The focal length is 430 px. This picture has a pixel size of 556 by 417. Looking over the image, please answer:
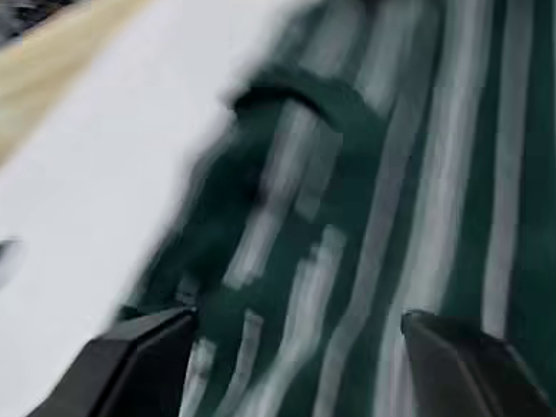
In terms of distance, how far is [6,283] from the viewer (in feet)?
0.867

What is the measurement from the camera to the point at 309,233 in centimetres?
16.6

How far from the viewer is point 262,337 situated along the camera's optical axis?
14.2 centimetres

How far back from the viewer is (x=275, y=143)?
8.43 inches

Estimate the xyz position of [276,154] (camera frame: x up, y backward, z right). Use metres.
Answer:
(0.024, -0.208, -0.001)

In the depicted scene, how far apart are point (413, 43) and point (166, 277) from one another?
15.8 cm

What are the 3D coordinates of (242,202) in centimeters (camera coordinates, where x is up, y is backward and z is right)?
(0.2, -19.7, -1.6)

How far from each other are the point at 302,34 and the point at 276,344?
20.8 centimetres

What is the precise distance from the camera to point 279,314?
0.475 ft

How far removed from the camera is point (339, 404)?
112mm

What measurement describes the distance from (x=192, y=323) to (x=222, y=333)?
0.063 m

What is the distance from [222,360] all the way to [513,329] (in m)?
0.090

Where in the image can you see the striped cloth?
(505, 262)

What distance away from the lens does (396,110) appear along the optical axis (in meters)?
0.191

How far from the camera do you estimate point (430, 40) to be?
0.213 meters
